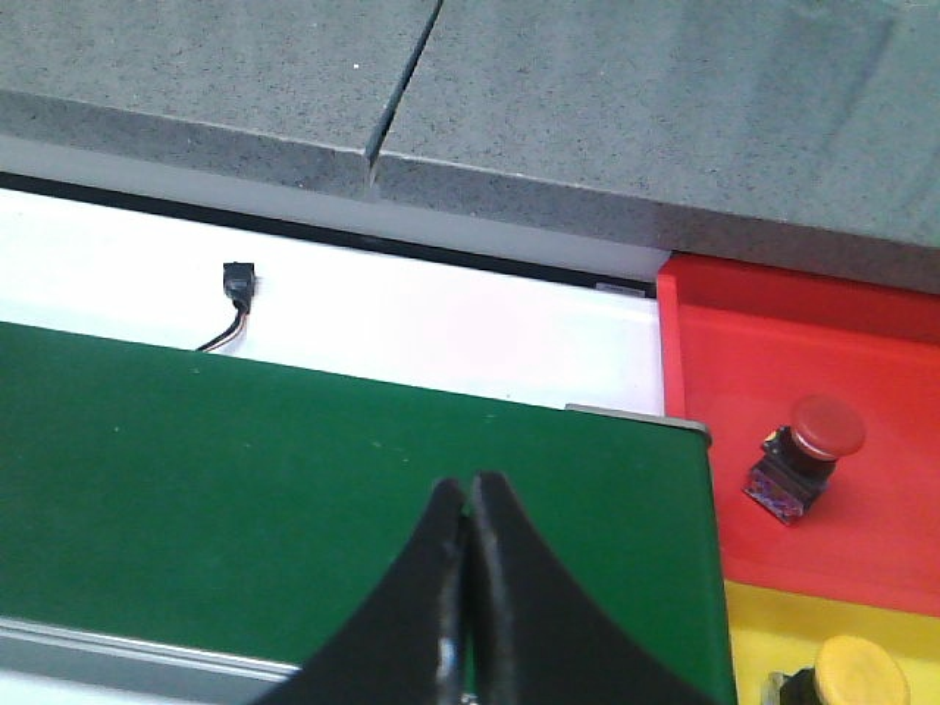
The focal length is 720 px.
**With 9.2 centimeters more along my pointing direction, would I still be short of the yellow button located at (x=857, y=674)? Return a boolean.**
true

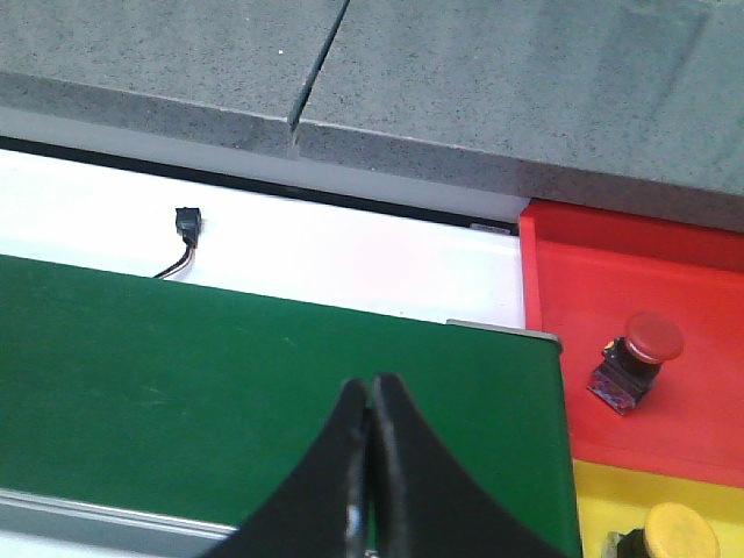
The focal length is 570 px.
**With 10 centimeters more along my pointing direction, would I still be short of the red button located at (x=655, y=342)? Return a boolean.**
true

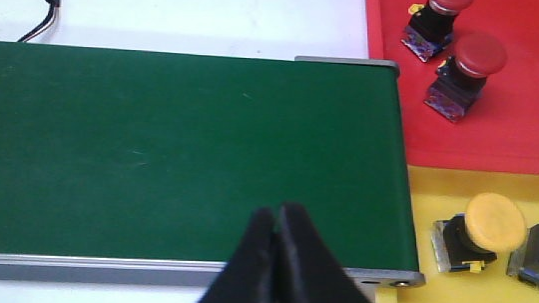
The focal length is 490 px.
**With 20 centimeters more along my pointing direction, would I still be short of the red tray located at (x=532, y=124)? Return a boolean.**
true

